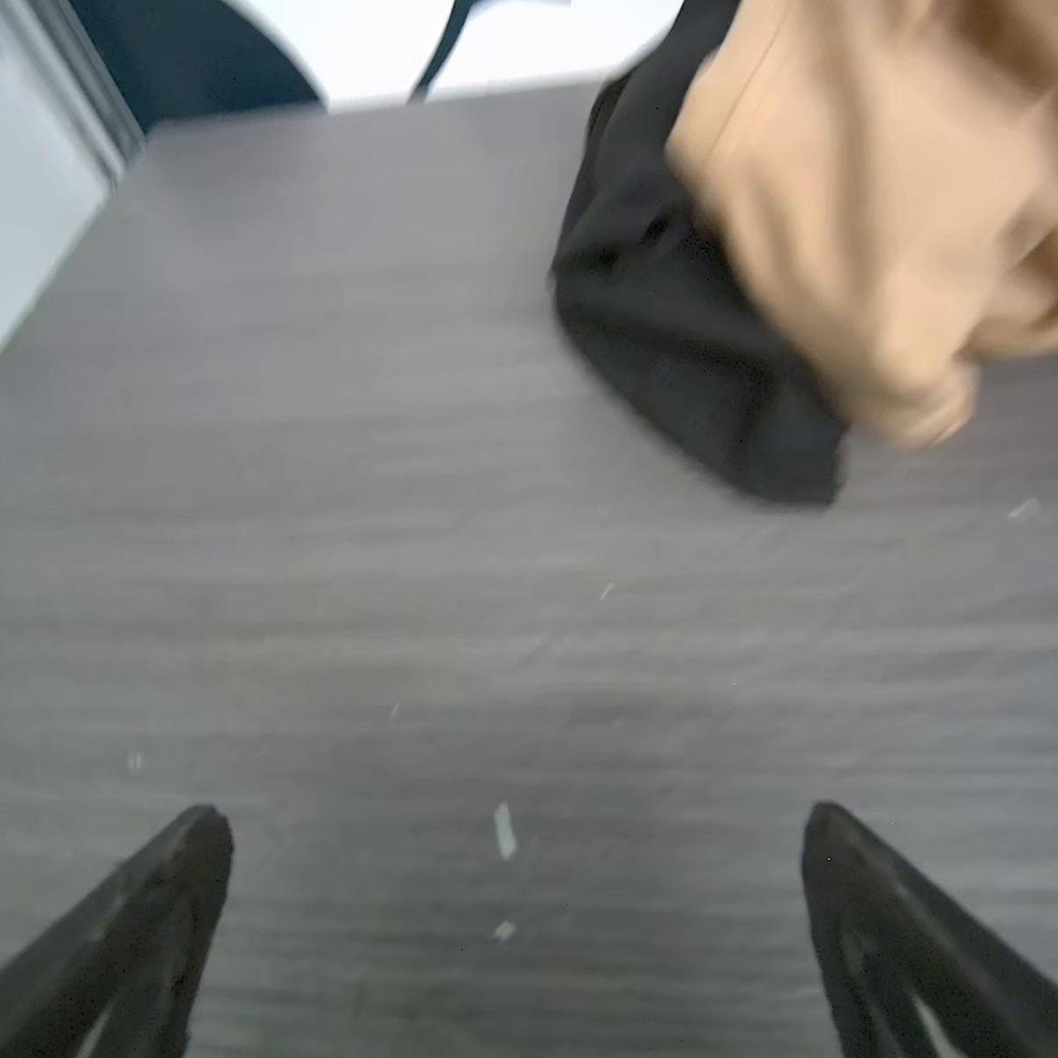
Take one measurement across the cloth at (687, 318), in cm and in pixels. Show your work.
Real size: about 13.2 cm
Opposite edges: (625, 74), (729, 482)
Size in pixels = sqrt((729 - 625)^2 + (482 - 74)^2) = 421 px
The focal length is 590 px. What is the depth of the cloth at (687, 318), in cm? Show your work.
Depth = focal length * real size / size in pixels = 590 * 13.2 / 421 = 18.5 cm
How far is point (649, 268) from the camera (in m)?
0.18
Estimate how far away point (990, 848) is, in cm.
12.5
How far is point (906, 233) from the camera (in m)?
0.14
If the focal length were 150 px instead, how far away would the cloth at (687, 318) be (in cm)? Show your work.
Depth = focal length * real size / size in pixels = 150 * 13.2 / 421 = 4.7 cm
